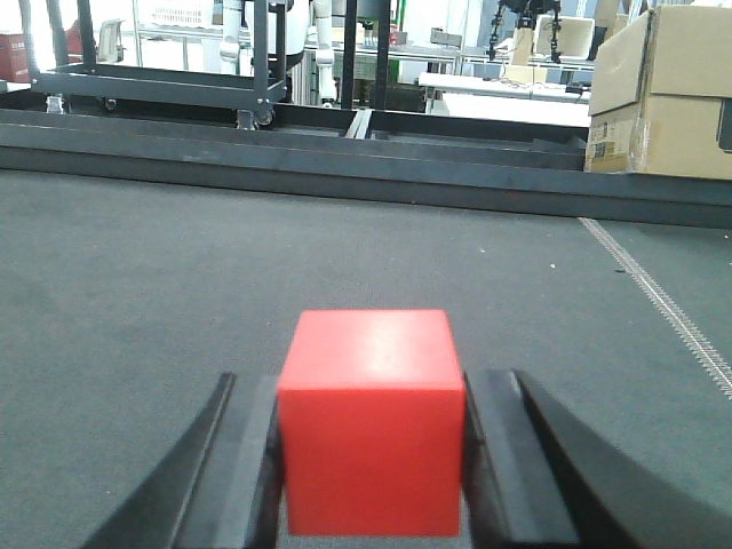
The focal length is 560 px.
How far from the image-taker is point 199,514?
7.4cm

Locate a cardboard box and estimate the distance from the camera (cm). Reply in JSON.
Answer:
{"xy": [669, 93], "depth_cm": 85.1}

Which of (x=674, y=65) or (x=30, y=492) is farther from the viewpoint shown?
(x=674, y=65)

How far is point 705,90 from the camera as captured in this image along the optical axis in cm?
84.4

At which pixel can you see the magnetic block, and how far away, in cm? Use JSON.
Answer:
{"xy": [372, 418], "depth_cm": 10.4}

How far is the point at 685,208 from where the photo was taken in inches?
35.93

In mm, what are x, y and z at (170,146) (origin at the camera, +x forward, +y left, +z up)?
(951, 325, 183)

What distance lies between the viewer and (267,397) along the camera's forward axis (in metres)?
0.101

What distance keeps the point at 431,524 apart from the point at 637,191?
0.916 metres

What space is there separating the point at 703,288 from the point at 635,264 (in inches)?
3.45

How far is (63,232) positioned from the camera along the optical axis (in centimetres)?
75.6

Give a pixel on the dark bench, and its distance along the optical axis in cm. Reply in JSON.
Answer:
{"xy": [173, 263], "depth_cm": 69.9}

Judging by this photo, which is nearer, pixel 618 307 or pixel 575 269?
pixel 618 307

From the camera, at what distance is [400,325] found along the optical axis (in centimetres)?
12.5

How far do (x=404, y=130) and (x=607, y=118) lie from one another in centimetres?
86.9

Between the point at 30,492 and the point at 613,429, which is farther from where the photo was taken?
the point at 613,429

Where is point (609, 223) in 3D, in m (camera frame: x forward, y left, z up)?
(0.914, -0.391, 0.052)

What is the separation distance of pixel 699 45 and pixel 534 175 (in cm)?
29.1

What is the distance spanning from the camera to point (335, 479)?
10.5 cm

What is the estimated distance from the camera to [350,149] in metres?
1.115
